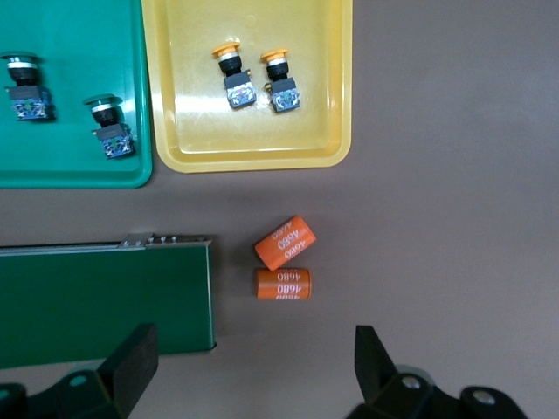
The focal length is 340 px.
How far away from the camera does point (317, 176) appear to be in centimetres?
50.6

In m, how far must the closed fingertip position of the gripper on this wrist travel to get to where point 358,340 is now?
0.049

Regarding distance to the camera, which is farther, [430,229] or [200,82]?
[430,229]

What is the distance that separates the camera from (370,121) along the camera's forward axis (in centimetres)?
50.1

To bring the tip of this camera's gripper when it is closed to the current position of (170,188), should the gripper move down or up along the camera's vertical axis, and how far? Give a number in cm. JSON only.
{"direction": "up", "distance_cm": 9.2}

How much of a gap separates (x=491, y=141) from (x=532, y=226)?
0.175m

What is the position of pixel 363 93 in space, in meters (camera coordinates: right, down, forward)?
(0.119, -0.171, 0.492)

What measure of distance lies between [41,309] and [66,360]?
0.076 metres

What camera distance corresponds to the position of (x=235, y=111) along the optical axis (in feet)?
1.549

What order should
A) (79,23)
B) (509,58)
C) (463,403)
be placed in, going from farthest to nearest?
(509,58), (79,23), (463,403)

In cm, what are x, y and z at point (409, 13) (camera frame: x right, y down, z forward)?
(18.2, -28.3, 47.9)

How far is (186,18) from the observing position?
1.439 feet

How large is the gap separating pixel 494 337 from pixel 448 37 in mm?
524

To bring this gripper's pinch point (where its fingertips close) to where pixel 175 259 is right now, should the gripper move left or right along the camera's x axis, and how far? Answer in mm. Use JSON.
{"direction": "left", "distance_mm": 126}

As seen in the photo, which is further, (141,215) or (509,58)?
(509,58)

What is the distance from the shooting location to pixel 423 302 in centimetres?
57.7

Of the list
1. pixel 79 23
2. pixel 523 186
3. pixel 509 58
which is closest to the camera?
pixel 79 23

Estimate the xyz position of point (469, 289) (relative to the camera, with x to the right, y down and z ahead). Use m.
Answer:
(0.328, 0.137, 0.586)

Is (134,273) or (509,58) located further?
(509,58)

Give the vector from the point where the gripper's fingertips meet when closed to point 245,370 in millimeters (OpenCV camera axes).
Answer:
(-48, 202, 388)

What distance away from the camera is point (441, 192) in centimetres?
54.1

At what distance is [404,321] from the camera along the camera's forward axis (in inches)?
22.81

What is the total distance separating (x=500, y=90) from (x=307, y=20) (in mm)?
319

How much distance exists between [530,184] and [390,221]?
253mm

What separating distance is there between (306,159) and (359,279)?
8.62 inches

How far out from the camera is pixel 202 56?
0.451m

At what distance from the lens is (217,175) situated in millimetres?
484
